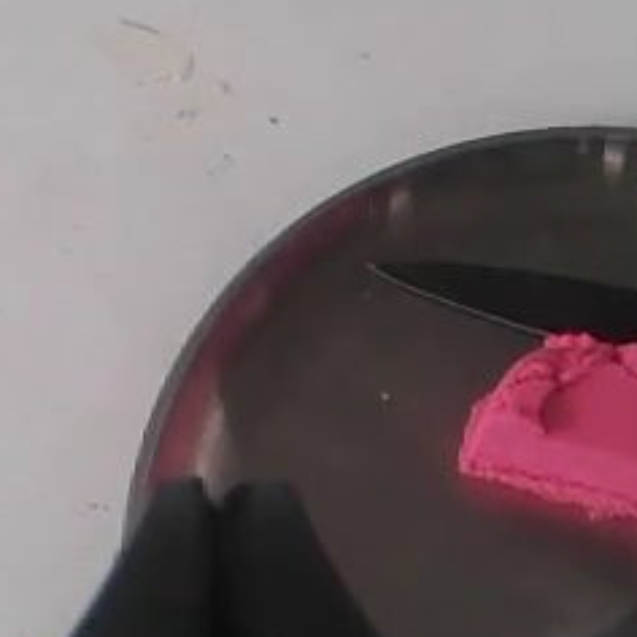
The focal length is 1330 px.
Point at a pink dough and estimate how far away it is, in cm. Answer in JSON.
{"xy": [600, 430], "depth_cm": 33.7}
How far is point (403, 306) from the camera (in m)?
0.37
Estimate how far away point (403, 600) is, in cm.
32.8
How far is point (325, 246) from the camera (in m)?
0.38
